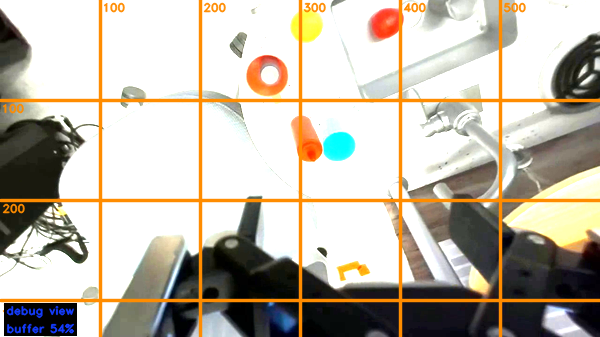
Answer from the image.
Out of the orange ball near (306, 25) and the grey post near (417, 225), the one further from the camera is the grey post.
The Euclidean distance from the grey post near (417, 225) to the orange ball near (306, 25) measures 307 mm.
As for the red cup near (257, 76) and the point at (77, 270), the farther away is the point at (77, 270).
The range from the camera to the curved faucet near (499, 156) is 390 mm.
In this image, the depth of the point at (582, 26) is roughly 464 mm.
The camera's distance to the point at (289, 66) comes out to 474 mm.
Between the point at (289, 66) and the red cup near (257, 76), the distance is 60 mm.
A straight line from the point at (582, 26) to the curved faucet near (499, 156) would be 247 mm long.
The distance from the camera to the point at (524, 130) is 543 mm.
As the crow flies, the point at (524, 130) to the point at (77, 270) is 1730 mm.
